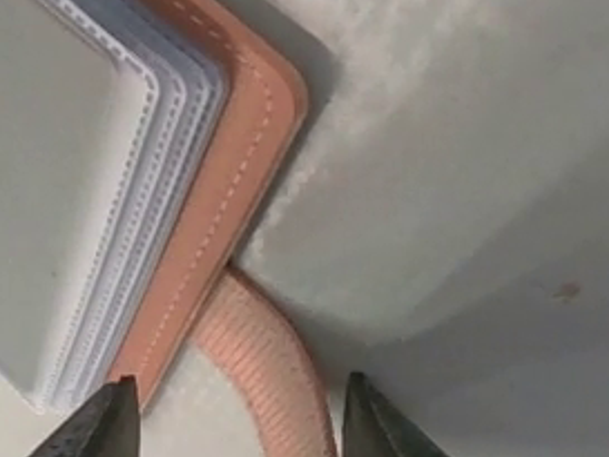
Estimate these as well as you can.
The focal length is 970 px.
The spot at pixel (237, 3) and the spot at pixel (271, 302): which of them is farther from the lens? Format: JSON Answer: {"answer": "spot at pixel (271, 302)"}
What's the range from the camera to the spot at pixel (407, 299) (m)? Roughly is fine. Format: JSON Answer: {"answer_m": 0.13}
The spot at pixel (407, 148) — depth (m)? Roughly is fine. Format: JSON Answer: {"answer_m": 0.12}
Estimate the true distance between the spot at pixel (233, 16) and the spot at pixel (407, 299). Give it in m. Roughly is fine. Format: JSON Answer: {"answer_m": 0.04}
